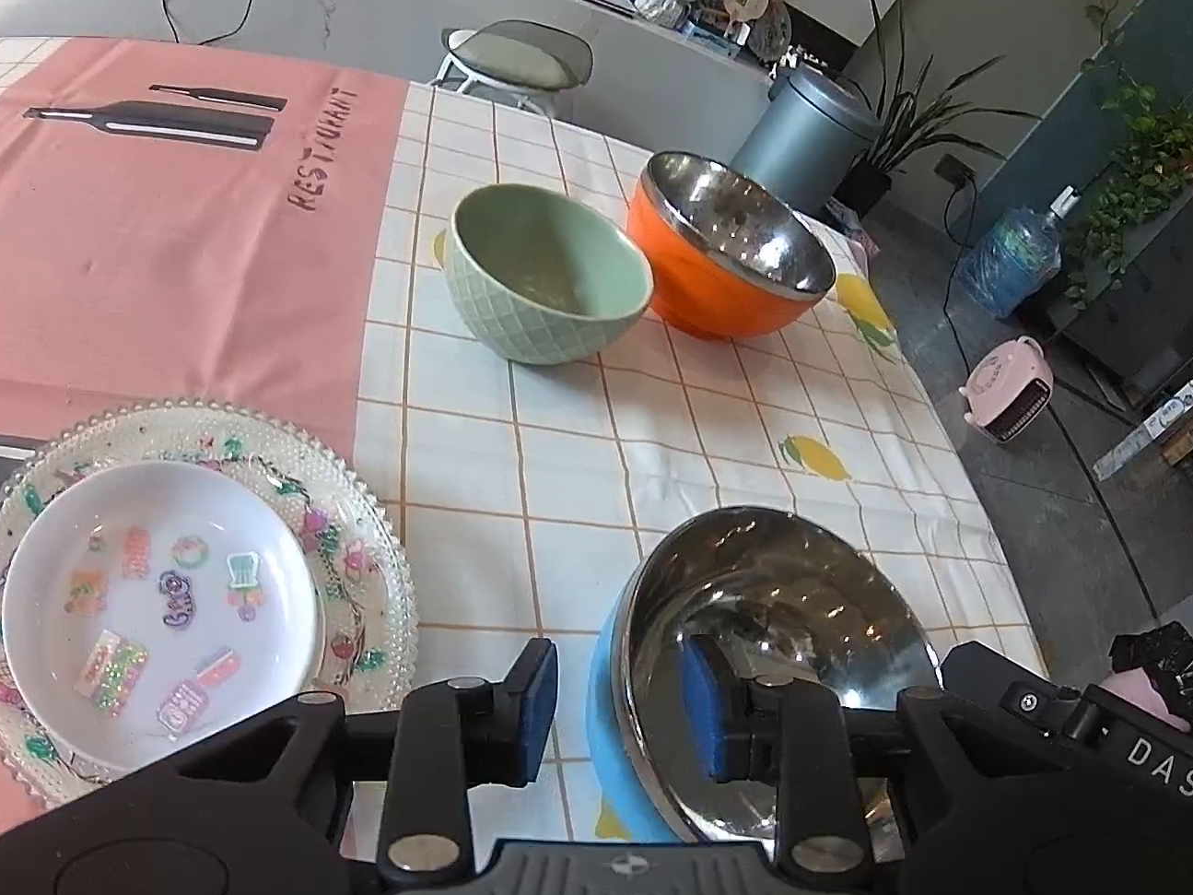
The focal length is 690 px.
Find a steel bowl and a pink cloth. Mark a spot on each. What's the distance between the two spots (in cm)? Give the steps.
Steel bowl: at (734, 263), depth ≈ 32.7 cm
Pink cloth: at (69, 271), depth ≈ 22.0 cm
Difference across the image ≈ 30.2 cm
Depth difference = 32.7 - 22.0 = 10.7 cm
Straight-line distance = √(difference across the image² + depth difference²) = √(30.2² + 10.7²) = 32.0 cm
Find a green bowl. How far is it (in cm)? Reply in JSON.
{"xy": [544, 279], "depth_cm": 33.4}
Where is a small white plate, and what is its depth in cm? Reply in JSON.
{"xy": [141, 637], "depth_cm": 15.9}
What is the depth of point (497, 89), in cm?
108.9
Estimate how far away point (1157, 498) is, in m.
2.234
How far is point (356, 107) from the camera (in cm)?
38.9
